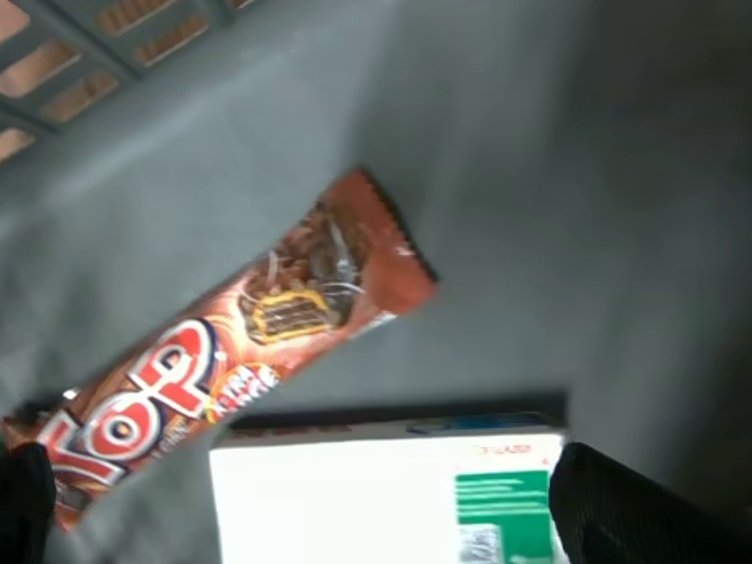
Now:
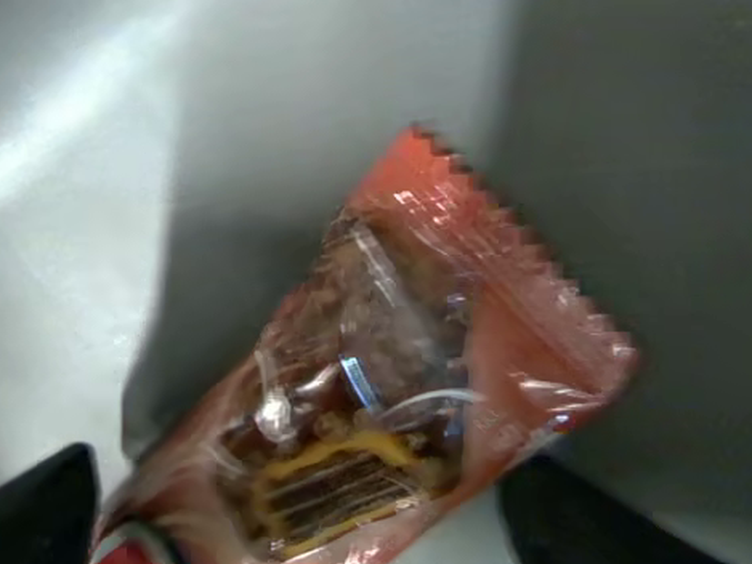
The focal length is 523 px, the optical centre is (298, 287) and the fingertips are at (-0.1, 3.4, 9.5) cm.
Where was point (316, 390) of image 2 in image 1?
[293, 269]
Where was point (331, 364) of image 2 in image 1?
[303, 259]
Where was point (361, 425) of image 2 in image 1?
[309, 287]
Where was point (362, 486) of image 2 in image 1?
[303, 315]
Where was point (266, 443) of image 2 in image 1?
[266, 288]
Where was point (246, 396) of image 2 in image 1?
[261, 268]
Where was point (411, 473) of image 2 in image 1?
[326, 314]
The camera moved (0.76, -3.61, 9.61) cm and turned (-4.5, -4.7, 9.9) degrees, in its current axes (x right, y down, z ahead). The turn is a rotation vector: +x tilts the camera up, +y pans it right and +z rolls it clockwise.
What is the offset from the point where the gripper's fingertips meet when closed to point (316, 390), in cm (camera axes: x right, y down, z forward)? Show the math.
Same point in image 1: (293, 269)
Lens distortion: small
Corrected for the turn = (293, 269) rotated by (4.5, 4.7, -9.9) degrees = (329, 225)
Disparity in y = 225 - 390 = -165 px
Pixels from centre = 225 - 287 = -62 px
Depth = (focal length * move down - pixels from centre * move ahead) / disparity = (523 * (-3.61) - (-62) * 9.61) / (-165) = (-1888.03 - (-595.82)) / (-165) = -1292.21 / (-165) = 7.8 cm
Right of the camera = (x - centre x) * depth / focal length = (316 - 298) * 7.8 / 523 = 0.3 cm
Down from the camera = (y - centre y) * depth / focal length = (390 - 287) * 7.8 / 523 = 1.5 cm
From the fingertips = (right, down, depth) - fingertips = (0.3, 1.5, 7.8) - (-0.1, 3.4, 9.5) = (0.4, -1.9, -1.7) cm
Would closing now pinch that exact spot? no
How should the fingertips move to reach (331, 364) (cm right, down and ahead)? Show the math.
Same point in image 1: (303, 259)
Lens distortion: small
Corrected for the turn = (303, 259) rotated by (4.5, 4.7, -9.9) degrees = (338, 213)
Disparity in y = 213 - 364 = -151 px
Pixels from centre = 213 - 287 = -74 px
Depth = (focal length * move down - pixels from centre * move ahead) / disparity = (523 * (-3.61) - (-74) * 9.61) / (-151) = (-1888.03 - (-711.14)) / (-151) = -1176.89 / (-151) = 7.8 cm
Right of the camera = (x - centre x) * depth / focal length = (331 - 298) * 7.8 / 523 = 0.5 cm
Down from the camera = (y - centre y) * depth / focal length = (364 - 287) * 7.8 / 523 = 1.1 cm
From the fingertips = (right, down, depth) - fingertips = (0.5, 1.1, 7.8) - (-0.1, 3.4, 9.5) = (0.6, -2.3, -1.7) cm
Would closing now pinch that exact spot? no
